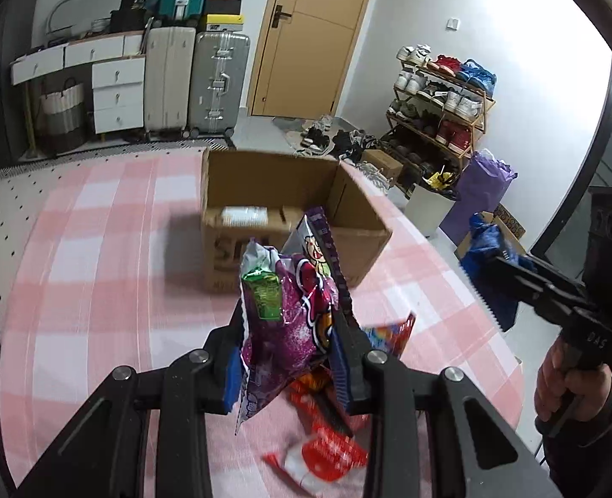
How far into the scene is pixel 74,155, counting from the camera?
130.6 cm
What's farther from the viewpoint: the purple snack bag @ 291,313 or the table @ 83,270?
the table
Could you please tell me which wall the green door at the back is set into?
The door at the back is actually light brown, and it is set into a white wall.
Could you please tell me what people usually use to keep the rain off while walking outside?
An umbrella or a raincoat
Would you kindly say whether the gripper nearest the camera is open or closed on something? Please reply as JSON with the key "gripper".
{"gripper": "closed"}
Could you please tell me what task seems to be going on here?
Packing snack bags into a box
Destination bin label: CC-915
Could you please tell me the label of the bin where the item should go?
CC-915
